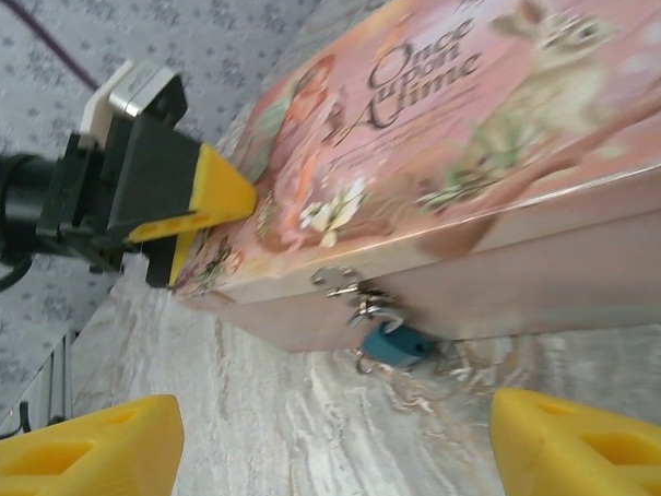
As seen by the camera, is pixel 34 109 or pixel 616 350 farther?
pixel 34 109

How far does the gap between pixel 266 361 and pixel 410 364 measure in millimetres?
120

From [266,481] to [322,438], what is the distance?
44 mm

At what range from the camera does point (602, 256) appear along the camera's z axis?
123 millimetres

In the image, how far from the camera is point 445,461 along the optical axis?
0.175 m

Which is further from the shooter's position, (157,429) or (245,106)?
(245,106)

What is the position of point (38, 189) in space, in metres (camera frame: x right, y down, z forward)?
(-0.150, -0.030, 0.218)

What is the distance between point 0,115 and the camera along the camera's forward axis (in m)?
0.549

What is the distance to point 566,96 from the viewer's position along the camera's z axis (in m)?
0.119

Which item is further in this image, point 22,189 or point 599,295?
point 22,189

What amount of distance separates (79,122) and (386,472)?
618 mm

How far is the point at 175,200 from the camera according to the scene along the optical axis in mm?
190

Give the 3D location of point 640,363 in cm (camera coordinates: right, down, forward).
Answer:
(10.8, 4.0, 14.7)

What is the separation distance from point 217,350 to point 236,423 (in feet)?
0.249

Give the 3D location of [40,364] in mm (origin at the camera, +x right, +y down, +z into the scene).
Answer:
(-445, 179, 649)

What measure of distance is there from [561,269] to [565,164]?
3.9 cm

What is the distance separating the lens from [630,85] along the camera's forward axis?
0.350 feet

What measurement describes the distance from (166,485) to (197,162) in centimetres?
14.6

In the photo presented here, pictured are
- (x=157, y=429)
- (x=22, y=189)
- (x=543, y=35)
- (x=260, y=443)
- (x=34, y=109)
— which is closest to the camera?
(x=157, y=429)

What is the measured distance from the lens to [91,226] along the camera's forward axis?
187 millimetres

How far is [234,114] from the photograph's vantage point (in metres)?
0.701

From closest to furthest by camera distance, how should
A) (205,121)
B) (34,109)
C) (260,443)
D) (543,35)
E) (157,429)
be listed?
1. (157,429)
2. (543,35)
3. (260,443)
4. (34,109)
5. (205,121)

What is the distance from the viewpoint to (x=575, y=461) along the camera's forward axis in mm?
63
